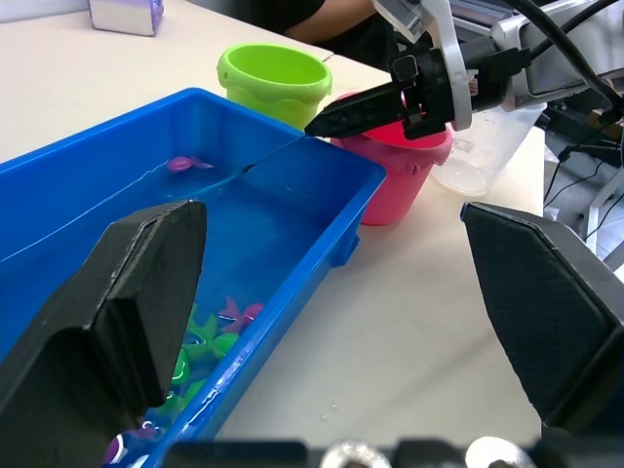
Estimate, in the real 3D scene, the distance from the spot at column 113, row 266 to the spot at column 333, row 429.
197 mm
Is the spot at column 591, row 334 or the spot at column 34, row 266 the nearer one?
the spot at column 591, row 334
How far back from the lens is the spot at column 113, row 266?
61 mm
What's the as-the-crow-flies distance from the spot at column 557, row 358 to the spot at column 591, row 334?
9 mm
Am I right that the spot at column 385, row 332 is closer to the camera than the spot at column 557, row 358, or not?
no
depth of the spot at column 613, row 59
242 mm
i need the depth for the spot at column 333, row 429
220 mm
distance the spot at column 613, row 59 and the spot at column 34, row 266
393 mm
